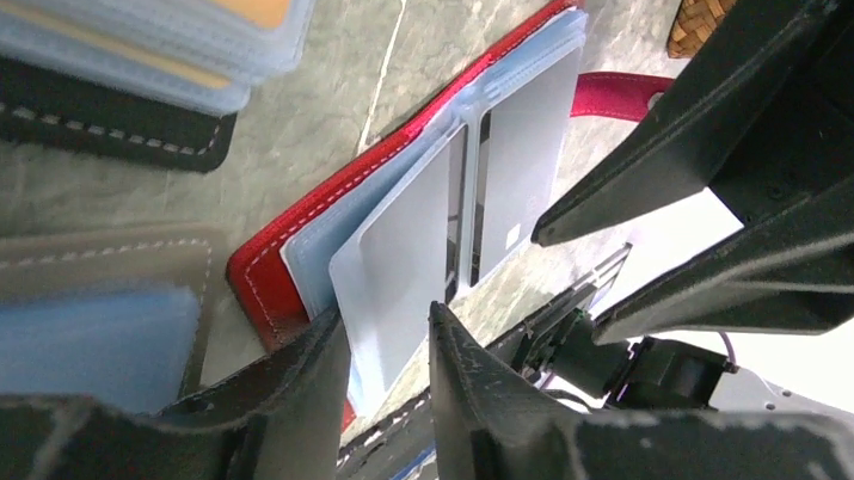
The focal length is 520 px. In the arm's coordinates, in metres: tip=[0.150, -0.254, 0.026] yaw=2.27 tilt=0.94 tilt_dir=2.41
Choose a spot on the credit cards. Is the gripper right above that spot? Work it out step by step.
Credit cards: pixel (400, 259)
Where the gripper would land: (377, 304)
Offset right in the image ≈ 0.012 m
Offset up in the image ≈ 0.008 m
Image right, in the arm's axes = (cos(yaw), sin(yaw)) = (cos(2.27), sin(2.27)) = (-0.644, 0.765)
Image up, in the arm's axes = (-sin(yaw), cos(yaw)) = (-0.765, -0.644)
Move = offset right * image right + offset up * image up = 0.012 * (-0.644, 0.765) + 0.008 * (-0.765, -0.644) = (-0.014, 0.004) m
Target = tip + move = (0.150, -0.254) + (-0.014, 0.004) = (0.136, -0.250) m
Length of the move = sqrt((-0.014)^2 + 0.004^2) = 0.015 m
Lined up (within 0.02 m)? 0.015 < 0.02, so yes
